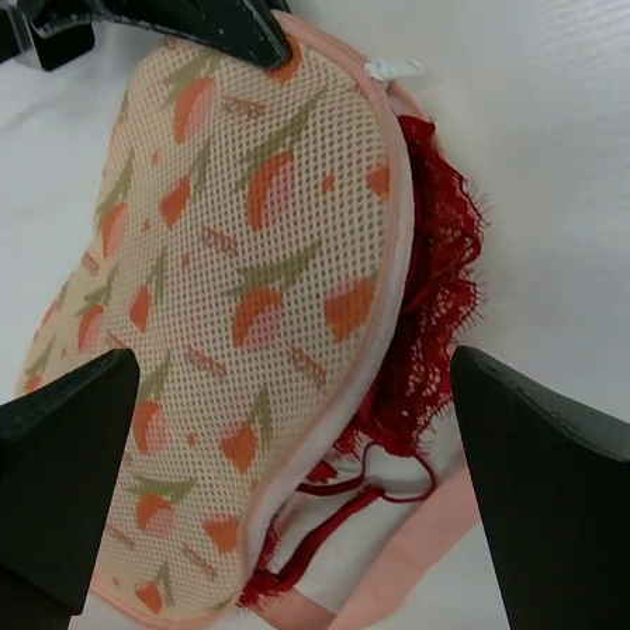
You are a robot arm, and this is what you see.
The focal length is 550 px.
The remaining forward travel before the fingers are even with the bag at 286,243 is 5.6 cm.
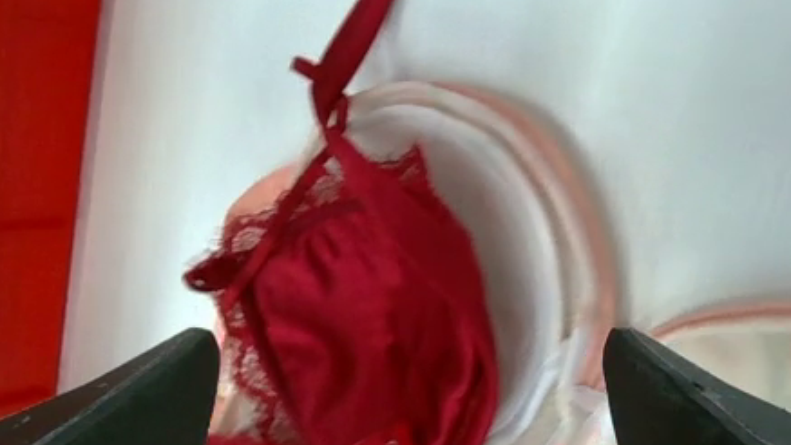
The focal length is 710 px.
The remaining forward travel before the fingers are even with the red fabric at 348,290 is 11.1 cm.
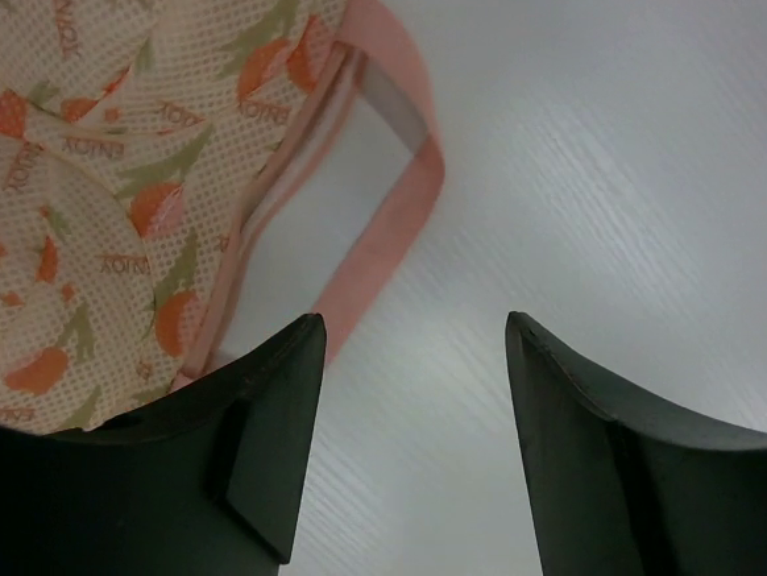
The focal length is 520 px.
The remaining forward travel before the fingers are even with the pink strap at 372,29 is 11.8 cm.
